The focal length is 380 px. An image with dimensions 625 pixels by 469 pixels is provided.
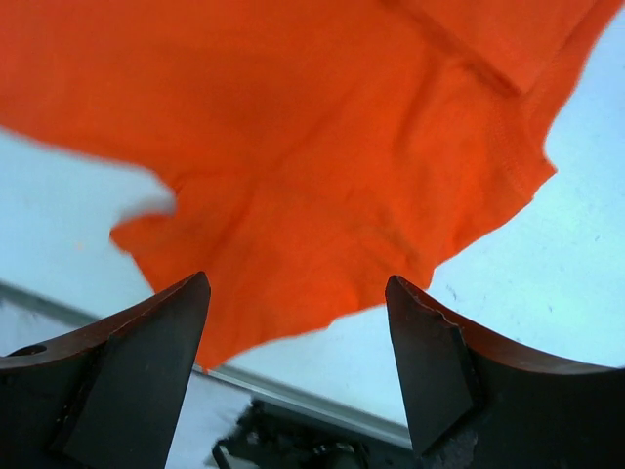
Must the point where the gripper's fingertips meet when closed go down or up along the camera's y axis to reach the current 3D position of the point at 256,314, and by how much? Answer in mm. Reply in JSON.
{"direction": "down", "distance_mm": 39}

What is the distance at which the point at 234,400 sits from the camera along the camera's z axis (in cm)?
33.0

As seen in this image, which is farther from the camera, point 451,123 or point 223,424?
point 223,424

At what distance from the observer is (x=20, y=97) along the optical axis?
0.215 m

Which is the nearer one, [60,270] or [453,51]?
[453,51]

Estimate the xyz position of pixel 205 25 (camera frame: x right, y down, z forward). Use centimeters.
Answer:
(-5.8, -11.6, 20.5)

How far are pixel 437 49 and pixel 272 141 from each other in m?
0.108

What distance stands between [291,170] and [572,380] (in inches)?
8.38

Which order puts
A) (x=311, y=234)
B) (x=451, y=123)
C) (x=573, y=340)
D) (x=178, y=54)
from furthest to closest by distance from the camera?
(x=573, y=340), (x=311, y=234), (x=451, y=123), (x=178, y=54)

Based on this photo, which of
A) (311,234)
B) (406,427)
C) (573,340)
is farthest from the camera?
(406,427)

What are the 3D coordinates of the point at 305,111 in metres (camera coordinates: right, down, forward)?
(-0.005, -0.077, 0.228)

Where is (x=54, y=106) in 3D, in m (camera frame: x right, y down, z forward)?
(-0.149, -0.077, 0.218)

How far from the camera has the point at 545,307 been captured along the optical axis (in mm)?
310

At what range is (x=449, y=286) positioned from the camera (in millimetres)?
295

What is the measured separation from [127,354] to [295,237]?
0.603ft

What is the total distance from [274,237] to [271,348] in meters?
0.103

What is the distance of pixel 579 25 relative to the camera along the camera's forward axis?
208 millimetres

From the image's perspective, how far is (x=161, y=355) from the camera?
4.04 inches

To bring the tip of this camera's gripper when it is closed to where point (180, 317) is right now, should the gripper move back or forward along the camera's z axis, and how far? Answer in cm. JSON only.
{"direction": "back", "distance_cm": 3.3}

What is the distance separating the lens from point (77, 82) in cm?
21.3

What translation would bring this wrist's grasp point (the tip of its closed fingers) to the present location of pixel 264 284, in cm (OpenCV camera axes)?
(-2.9, 1.6, 12.8)

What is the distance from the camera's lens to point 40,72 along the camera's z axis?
210mm

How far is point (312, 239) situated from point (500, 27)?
0.164m

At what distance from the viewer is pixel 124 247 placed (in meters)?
0.250

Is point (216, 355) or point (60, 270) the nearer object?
point (60, 270)

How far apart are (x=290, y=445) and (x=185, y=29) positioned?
0.351 m

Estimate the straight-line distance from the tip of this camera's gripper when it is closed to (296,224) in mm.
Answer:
113
